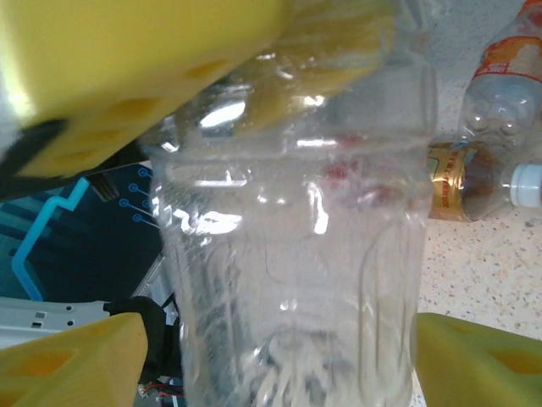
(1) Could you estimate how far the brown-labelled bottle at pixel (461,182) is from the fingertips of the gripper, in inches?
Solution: 8.2
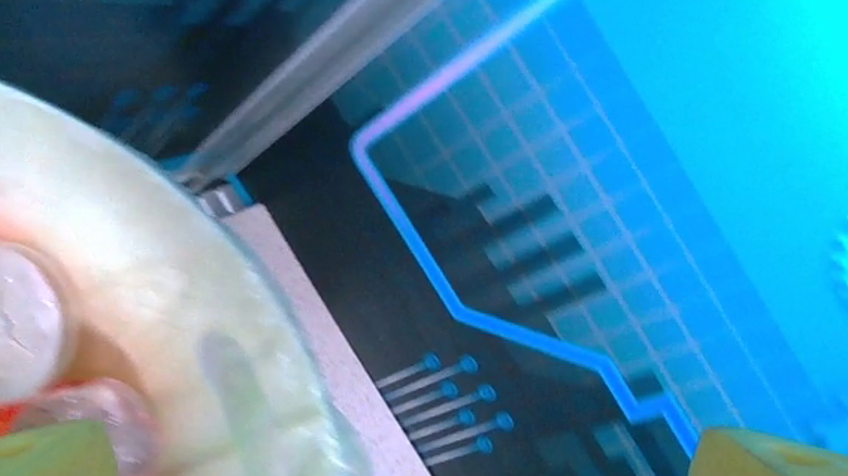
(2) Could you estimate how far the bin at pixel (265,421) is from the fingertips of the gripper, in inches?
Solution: 5.9
